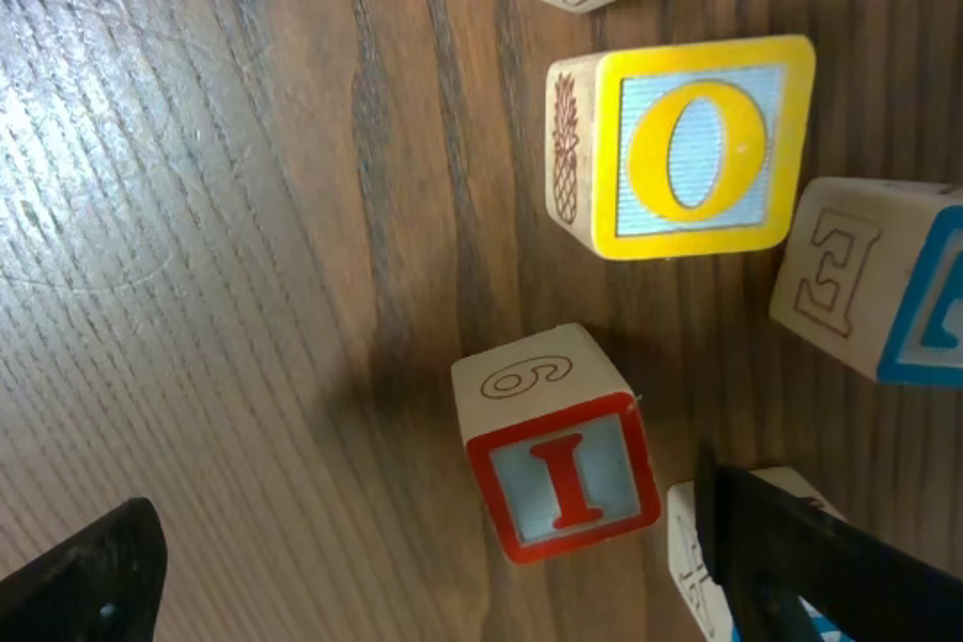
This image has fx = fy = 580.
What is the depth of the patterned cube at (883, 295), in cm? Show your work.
Actual size ≈ 3.3 cm
Endpoints: (879, 378), (889, 182)
Apparent size = √((889 - 879)² + (378 - 182)²) = 196 px
Depth = focal length × actual size / apparent size = 580 × 3.3 / 196 = 9.8 cm
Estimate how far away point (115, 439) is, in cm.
13.3
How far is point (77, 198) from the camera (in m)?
0.112
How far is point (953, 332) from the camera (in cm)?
9.1
